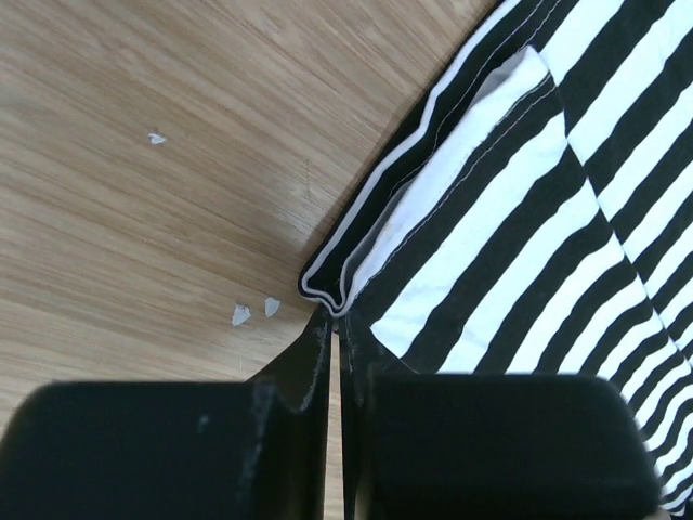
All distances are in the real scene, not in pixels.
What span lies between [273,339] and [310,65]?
89 mm

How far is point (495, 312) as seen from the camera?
18.6 cm

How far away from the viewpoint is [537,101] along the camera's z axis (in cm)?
15.0

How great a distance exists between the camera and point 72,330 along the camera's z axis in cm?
12.0

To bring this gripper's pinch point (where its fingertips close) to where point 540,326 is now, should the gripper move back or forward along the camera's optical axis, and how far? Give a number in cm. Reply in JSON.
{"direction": "forward", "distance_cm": 5.3}

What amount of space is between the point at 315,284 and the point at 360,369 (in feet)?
0.195

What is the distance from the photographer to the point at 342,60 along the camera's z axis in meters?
0.120

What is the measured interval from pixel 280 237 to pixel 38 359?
0.252ft

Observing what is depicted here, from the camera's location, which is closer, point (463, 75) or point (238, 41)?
point (238, 41)

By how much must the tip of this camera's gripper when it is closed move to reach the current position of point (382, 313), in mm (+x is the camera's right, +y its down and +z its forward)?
(17, 1, 10)

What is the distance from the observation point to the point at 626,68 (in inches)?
6.46

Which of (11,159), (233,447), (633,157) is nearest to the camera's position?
(233,447)

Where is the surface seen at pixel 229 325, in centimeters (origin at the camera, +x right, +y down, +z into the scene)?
(-3.9, 2.1, 13.9)

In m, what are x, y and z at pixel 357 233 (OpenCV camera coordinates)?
(0.003, -0.010, 0.143)

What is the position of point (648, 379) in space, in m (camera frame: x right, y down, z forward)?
(0.195, 0.076, 0.273)

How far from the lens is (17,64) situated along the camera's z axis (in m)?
0.092

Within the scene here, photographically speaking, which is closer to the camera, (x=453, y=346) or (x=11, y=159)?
(x=11, y=159)

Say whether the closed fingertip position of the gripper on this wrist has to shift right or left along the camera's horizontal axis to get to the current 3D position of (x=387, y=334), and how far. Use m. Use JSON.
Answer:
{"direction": "right", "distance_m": 0.019}

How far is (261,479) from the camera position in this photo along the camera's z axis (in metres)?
0.039

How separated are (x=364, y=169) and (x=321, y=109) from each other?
2.4 centimetres

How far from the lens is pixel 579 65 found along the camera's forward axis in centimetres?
15.4

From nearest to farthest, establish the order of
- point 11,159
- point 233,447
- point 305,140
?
point 233,447, point 11,159, point 305,140

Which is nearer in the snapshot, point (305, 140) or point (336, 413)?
point (305, 140)

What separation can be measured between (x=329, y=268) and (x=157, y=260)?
53 millimetres

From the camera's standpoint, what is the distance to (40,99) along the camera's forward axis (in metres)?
0.096

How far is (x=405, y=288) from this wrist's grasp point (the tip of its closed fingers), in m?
0.029

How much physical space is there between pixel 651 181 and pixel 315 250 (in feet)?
0.548
